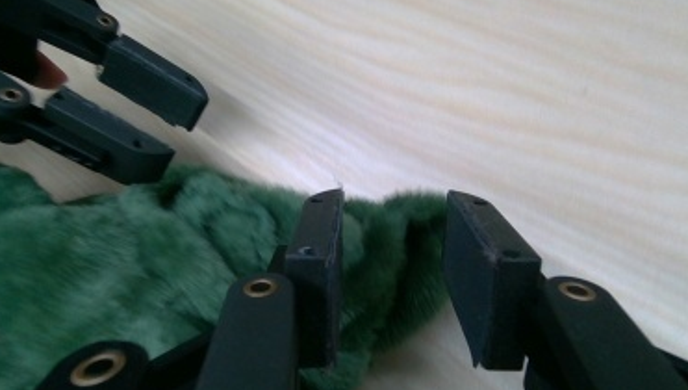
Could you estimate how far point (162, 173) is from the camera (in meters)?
0.151

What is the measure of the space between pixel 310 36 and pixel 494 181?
0.136 m

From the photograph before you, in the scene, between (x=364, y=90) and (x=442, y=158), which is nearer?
(x=442, y=158)

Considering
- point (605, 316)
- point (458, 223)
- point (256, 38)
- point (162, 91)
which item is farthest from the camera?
point (256, 38)

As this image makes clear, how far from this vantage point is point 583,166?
169mm

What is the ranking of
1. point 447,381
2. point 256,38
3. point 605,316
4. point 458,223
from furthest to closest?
1. point 256,38
2. point 447,381
3. point 458,223
4. point 605,316

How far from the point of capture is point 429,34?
8.70 inches

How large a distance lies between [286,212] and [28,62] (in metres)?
0.155

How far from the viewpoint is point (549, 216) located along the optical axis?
16.1cm

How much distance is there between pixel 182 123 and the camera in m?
0.180

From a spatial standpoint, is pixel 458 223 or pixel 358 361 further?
pixel 358 361

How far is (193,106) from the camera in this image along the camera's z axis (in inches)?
6.81

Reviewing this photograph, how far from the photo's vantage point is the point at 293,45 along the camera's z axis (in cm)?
23.3

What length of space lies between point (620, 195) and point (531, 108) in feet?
0.179

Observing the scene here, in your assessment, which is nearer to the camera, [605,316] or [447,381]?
[605,316]

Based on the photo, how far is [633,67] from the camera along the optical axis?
189mm

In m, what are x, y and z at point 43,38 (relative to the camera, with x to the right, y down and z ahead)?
(-0.119, -0.062, 0.161)

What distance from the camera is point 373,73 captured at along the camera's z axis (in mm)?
213

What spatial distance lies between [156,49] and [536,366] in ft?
0.869

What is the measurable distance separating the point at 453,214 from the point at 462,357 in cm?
7.4

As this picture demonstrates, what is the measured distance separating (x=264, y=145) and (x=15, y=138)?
9.6 cm

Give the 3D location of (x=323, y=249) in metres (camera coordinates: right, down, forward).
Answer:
(-0.004, 0.010, 0.073)

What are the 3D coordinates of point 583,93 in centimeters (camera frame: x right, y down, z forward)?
(11.3, -4.8, 18.7)
